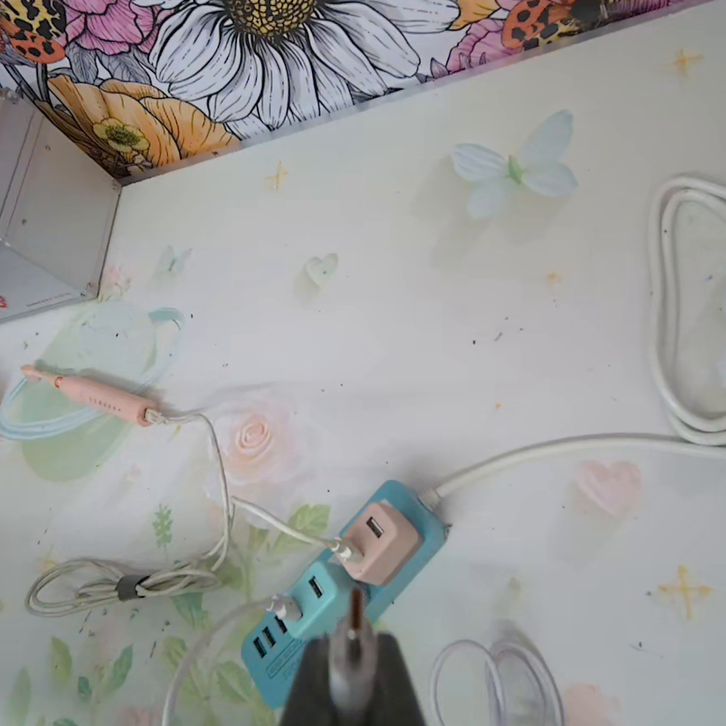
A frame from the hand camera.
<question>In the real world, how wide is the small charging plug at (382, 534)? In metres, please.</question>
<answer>0.044 meters</answer>
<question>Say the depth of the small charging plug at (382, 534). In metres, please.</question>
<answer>0.326 meters</answer>
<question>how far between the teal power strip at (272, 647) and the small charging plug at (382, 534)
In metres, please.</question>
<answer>0.126 meters</answer>
